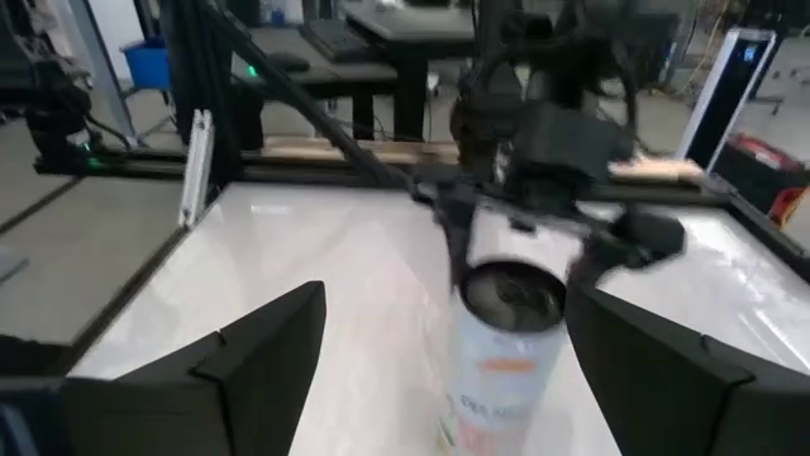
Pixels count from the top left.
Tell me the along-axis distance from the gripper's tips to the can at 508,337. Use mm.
60 millimeters
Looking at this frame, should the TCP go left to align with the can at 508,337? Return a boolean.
false
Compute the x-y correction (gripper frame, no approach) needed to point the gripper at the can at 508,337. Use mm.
33 millimeters to the right, 55 millimeters down
